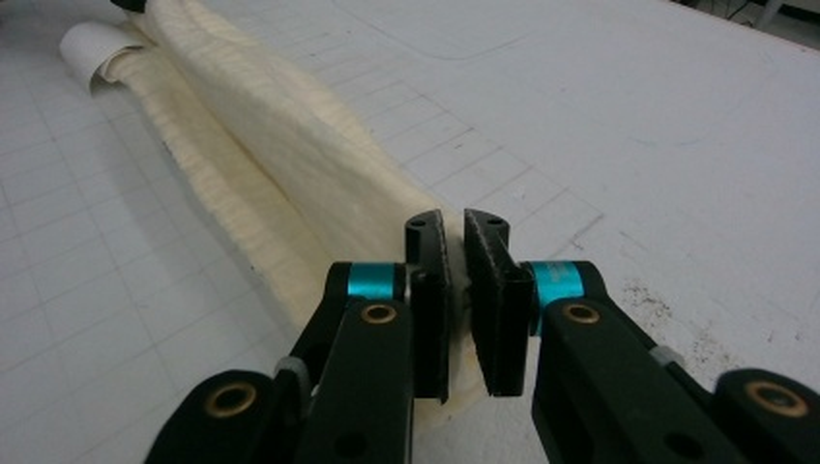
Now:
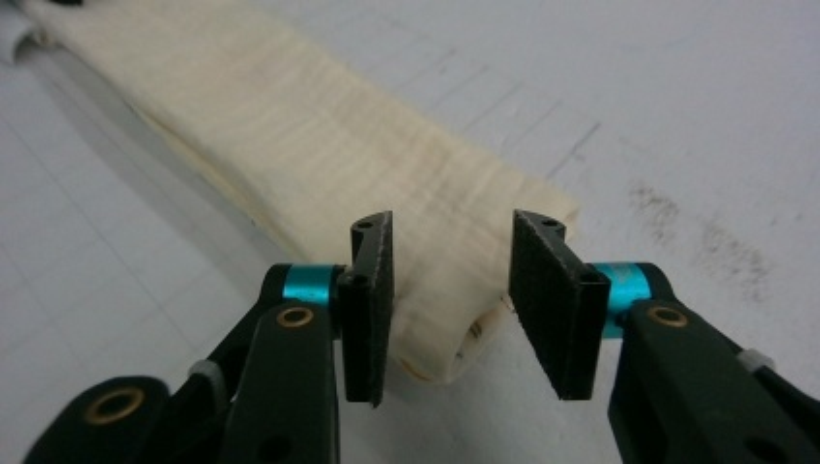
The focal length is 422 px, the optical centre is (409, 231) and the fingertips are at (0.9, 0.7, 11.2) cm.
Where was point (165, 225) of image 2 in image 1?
[175, 264]
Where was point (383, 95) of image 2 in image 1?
[397, 165]
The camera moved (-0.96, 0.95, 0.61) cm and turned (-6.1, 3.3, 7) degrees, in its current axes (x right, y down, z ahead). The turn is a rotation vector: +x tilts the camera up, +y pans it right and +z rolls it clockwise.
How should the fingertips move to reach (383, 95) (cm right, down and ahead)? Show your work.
Match in image 1: (397, 165)
Lens distortion: small
Corrected for the turn = (397, 165) rotated by (6.1, -3.3, -7) degrees = (361, 121)
Disparity in y = 121 - 95 = 26 px
Pixels from centre = 121 - 231 = -110 px
Depth = (focal length · move down - pixels from centre · move ahead) / disparity = (422 · 0.95 - (-110) · 0.61) / 26 = (400.9 - (-67.1)) / 26 = 468 / 26 = 18.0 cm
Right of the camera = (x - centre x) · depth / focal length = (383 - 409) · 18.0 / 422 = -1.1 cm
Down from the camera = (y - centre y) · depth / focal length = (95 - 231) · 18.0 / 422 = -5.8 cm
From the fingertips = (right, down, depth) - fingertips = (-1.1, -5.8, 18.0) - (0.9, 0.7, 11.2) = (-2.0, -6.5, 6.8) cm
Would closing now pinch that exact spot? no
